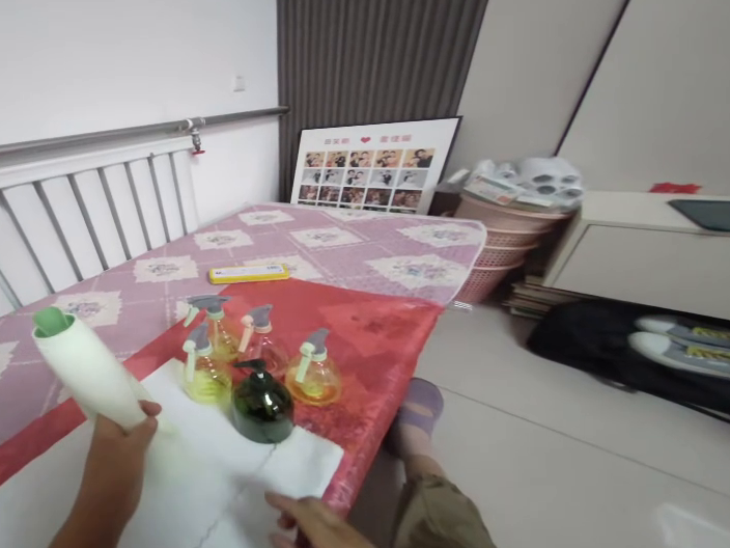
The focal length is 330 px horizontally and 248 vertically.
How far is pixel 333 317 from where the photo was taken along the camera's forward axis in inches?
30.55

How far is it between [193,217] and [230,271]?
48.9 centimetres

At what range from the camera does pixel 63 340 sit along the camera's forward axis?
281 millimetres

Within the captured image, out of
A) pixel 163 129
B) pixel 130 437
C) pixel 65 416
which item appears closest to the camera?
pixel 130 437

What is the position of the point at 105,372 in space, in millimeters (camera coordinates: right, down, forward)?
(-266, 159, 306)

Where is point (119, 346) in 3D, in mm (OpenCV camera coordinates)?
(-464, 220, 575)

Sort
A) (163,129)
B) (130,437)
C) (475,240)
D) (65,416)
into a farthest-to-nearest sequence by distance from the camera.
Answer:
(475,240) > (163,129) > (65,416) > (130,437)

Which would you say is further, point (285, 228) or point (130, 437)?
point (285, 228)

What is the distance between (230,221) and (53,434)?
1.093m

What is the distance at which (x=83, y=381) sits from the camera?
0.944 feet

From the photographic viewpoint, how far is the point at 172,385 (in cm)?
51.9

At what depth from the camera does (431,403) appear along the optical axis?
1.040 meters

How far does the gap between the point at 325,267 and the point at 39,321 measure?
2.505ft

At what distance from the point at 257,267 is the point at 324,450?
1.831 feet

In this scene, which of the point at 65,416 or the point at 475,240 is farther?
the point at 475,240

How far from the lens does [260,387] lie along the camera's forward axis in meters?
0.450

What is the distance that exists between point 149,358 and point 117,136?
783mm

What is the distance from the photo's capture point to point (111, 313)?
2.139ft

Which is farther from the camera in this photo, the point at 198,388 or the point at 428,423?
the point at 428,423

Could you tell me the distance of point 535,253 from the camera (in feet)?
5.380

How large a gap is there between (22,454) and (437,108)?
1.773 meters

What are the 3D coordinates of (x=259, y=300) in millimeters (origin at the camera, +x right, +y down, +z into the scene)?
(-231, 96, 831)

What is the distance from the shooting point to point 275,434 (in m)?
0.486
